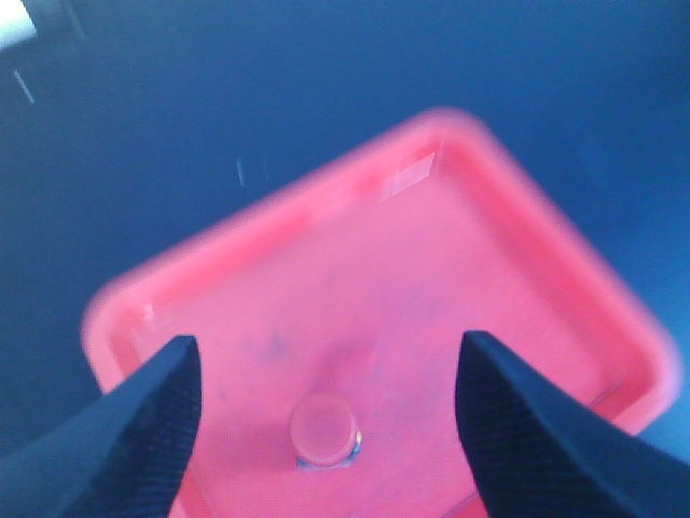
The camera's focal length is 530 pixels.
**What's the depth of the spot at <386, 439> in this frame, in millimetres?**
365

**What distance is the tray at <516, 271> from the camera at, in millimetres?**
425

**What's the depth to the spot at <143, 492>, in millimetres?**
85

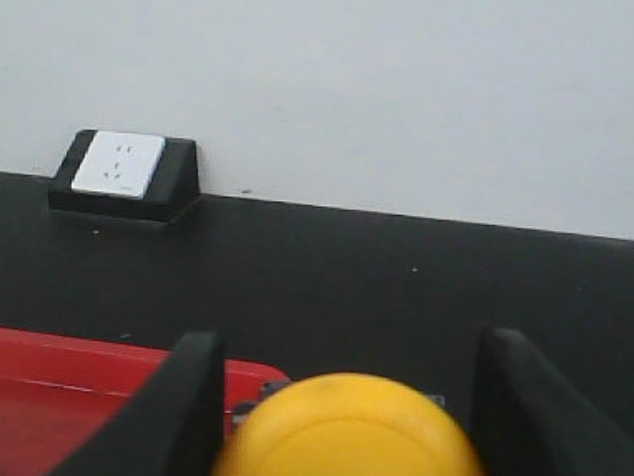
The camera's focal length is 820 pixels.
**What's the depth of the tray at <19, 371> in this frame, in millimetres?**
658

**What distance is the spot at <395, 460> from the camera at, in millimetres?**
85

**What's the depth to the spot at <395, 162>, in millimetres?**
919

